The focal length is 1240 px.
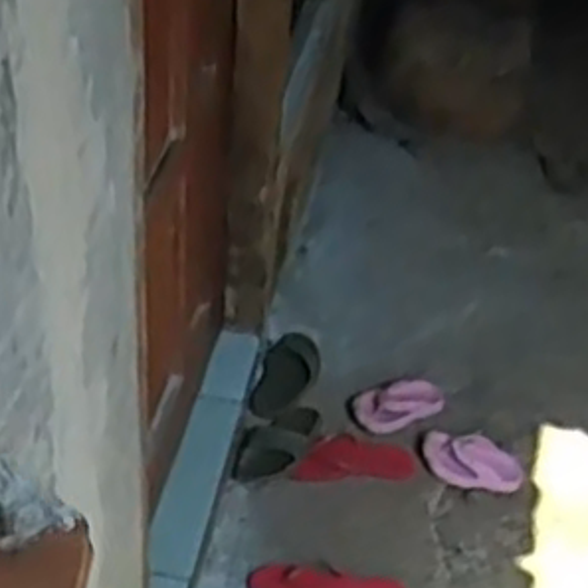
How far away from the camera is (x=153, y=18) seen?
1.61m

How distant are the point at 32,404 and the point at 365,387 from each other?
1496mm

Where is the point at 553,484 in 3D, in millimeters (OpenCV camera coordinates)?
(476, 349, 2249)

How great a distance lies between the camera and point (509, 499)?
2.16 metres

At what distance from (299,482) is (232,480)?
114 mm

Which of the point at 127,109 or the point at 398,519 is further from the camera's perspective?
the point at 398,519

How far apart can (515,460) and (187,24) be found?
0.99 meters

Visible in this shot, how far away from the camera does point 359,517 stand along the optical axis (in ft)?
6.74

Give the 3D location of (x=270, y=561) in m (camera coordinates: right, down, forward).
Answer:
(-0.038, 0.430, 1.969)

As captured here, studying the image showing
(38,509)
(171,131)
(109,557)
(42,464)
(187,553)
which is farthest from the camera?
(187,553)

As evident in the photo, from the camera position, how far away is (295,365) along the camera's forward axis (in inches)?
92.42

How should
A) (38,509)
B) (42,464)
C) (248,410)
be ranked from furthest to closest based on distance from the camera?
(248,410) → (42,464) → (38,509)

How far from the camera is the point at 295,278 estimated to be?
257.3cm

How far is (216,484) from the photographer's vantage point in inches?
78.95

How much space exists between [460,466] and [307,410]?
0.29m

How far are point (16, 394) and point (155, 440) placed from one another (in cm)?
110.3

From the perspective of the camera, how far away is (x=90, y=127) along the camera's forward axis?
3.143 feet

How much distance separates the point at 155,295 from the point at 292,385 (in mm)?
504

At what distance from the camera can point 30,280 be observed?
0.86m

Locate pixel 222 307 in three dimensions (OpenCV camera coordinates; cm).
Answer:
(-13.0, 2.6, 226.8)

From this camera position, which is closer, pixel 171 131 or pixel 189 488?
pixel 171 131

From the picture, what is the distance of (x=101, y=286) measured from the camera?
106.1 cm

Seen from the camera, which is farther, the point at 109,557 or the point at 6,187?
the point at 109,557
